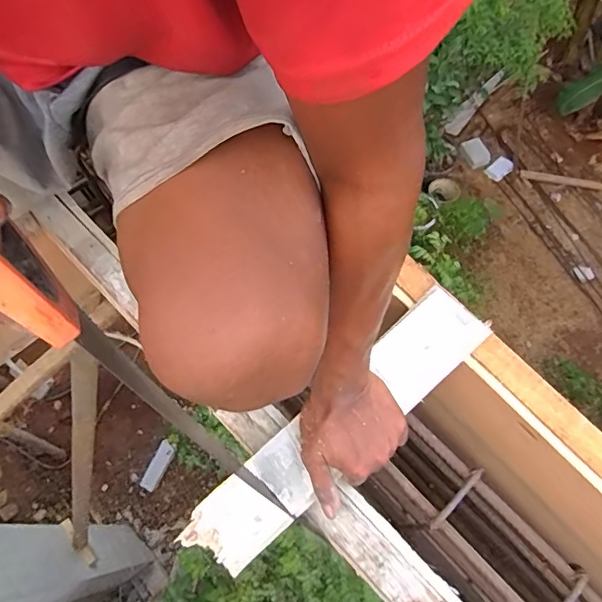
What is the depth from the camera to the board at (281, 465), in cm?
53.3
